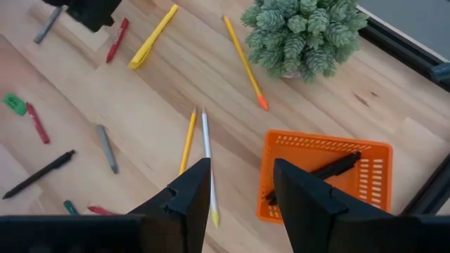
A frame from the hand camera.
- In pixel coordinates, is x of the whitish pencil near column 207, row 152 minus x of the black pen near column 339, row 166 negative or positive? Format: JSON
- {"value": "negative"}
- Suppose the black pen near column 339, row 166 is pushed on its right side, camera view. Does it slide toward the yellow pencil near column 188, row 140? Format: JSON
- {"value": "yes"}
